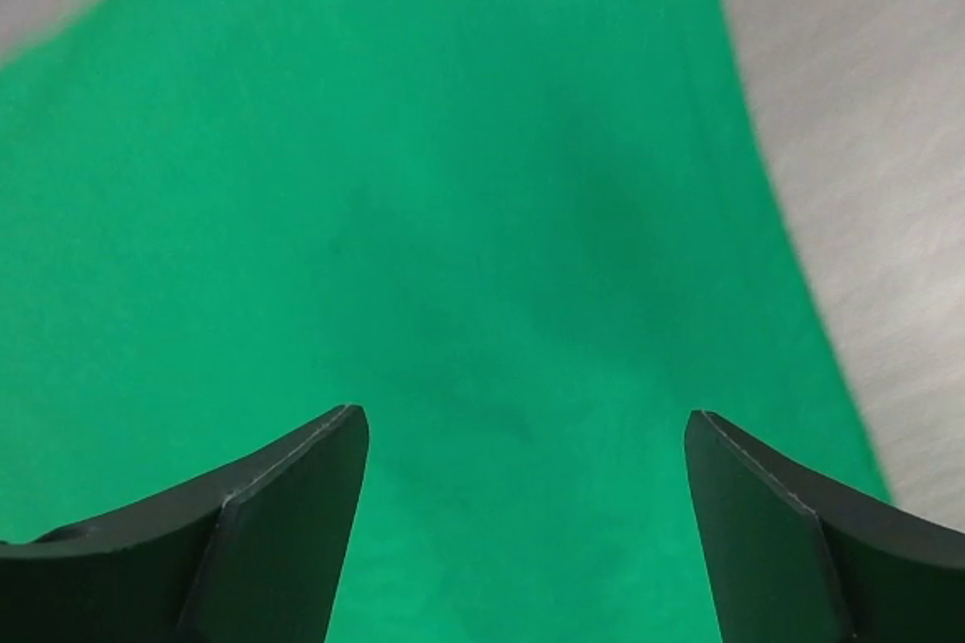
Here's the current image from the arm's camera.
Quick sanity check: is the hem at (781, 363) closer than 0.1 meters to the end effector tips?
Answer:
nope
